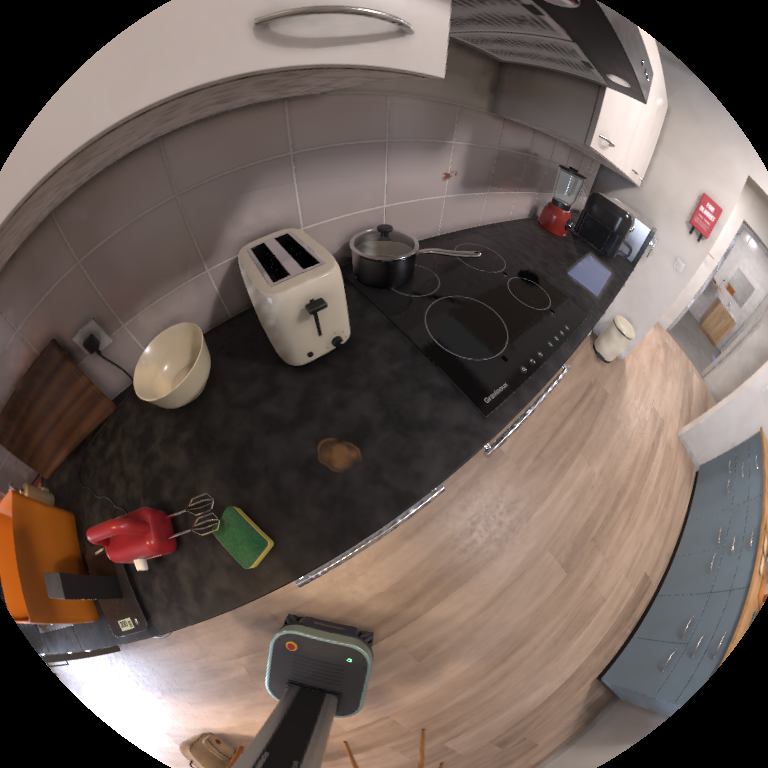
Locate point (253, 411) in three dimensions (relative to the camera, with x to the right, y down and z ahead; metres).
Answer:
(-0.257, 0.054, 0.476)

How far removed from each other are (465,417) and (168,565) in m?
0.657

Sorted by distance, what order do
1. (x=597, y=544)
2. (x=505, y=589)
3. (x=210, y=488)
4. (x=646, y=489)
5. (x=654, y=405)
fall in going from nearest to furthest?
(x=210, y=488) → (x=505, y=589) → (x=597, y=544) → (x=646, y=489) → (x=654, y=405)

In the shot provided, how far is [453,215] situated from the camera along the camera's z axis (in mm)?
806

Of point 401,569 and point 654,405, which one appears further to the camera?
point 654,405

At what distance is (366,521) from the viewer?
38.4cm

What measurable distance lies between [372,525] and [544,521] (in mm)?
1298

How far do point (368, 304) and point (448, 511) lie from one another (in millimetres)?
1069

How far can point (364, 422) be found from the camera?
1.555ft

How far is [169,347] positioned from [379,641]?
144.1cm

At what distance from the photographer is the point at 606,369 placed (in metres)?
1.706

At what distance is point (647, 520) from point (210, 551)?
95.48 inches

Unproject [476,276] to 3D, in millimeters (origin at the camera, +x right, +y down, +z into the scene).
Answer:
(276, -320, 712)

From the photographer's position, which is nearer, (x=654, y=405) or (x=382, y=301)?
(x=382, y=301)

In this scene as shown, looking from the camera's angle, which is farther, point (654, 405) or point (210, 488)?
point (654, 405)

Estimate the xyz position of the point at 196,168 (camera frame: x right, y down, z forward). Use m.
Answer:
(-0.352, -0.405, 0.287)

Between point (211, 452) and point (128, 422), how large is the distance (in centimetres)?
30.8

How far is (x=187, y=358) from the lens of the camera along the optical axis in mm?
518

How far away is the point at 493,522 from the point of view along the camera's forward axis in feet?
3.796

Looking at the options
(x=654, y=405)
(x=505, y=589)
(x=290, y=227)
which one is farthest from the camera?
(x=654, y=405)

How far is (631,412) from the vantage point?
4.905 ft

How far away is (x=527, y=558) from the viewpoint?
1.040 metres

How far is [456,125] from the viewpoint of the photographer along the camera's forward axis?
49.3 cm
